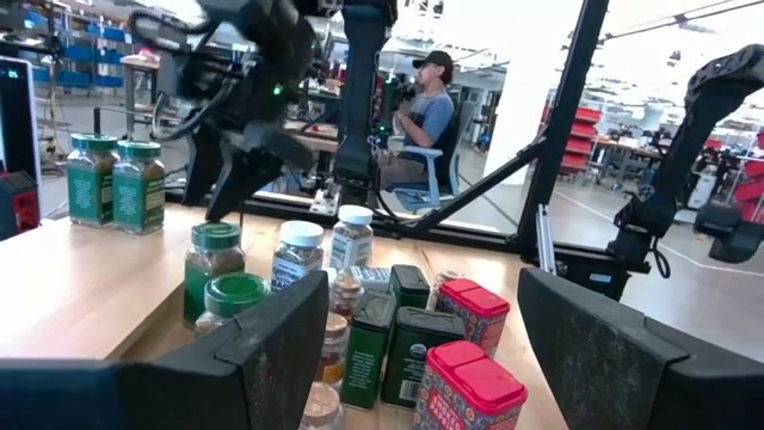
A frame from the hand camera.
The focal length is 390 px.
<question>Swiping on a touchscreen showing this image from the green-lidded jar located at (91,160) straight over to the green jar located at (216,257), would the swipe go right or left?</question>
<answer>right</answer>
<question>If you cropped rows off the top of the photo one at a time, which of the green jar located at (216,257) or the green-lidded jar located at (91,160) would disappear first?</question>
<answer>the green-lidded jar</answer>
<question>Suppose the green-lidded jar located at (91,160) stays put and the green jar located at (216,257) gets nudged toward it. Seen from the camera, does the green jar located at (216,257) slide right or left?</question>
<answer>left</answer>
